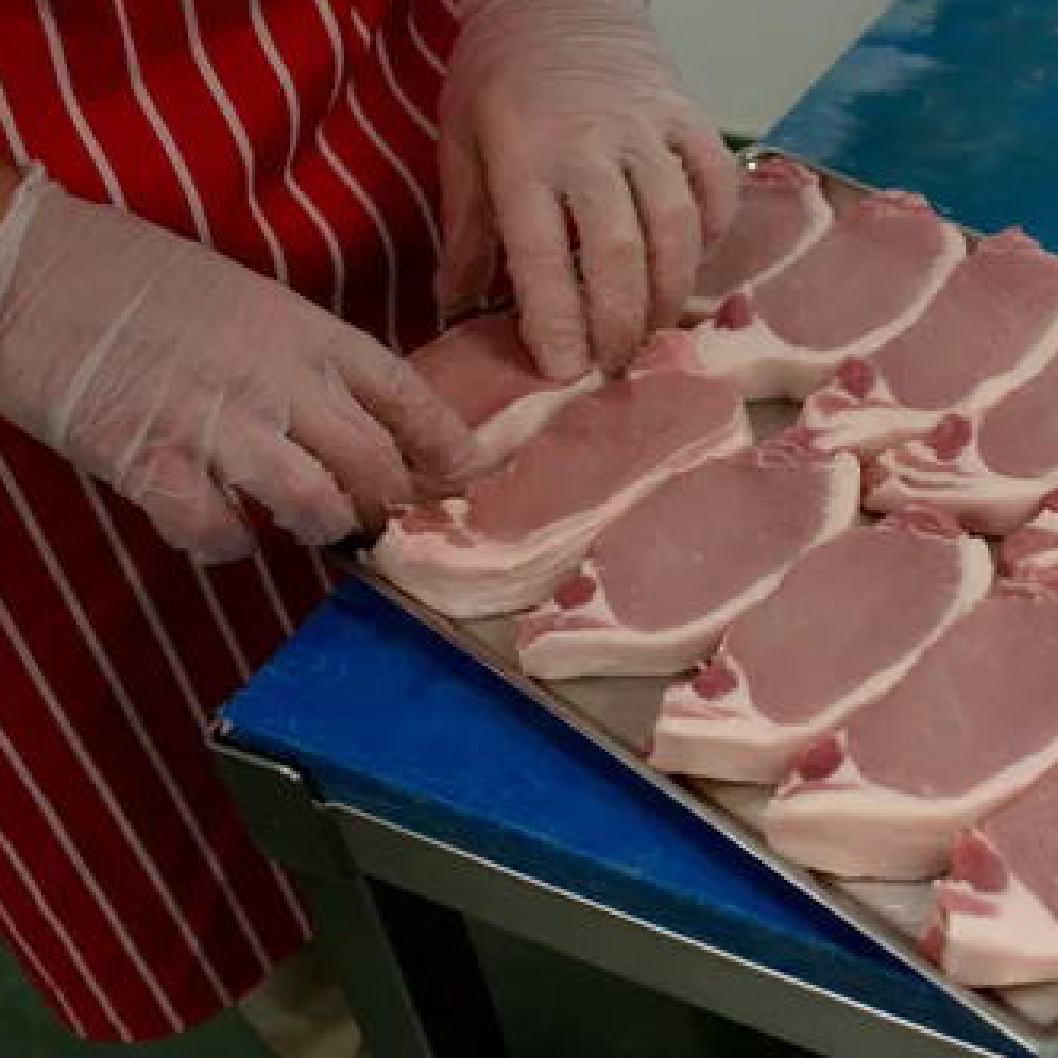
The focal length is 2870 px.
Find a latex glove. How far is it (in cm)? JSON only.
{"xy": [575, 164], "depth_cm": 121.7}
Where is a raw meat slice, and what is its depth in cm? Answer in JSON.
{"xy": [565, 489], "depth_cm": 119.1}
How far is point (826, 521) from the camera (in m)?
1.177
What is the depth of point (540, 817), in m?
1.095
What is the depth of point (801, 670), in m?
1.115
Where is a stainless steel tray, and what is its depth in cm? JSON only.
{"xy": [909, 903], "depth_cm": 105.3}
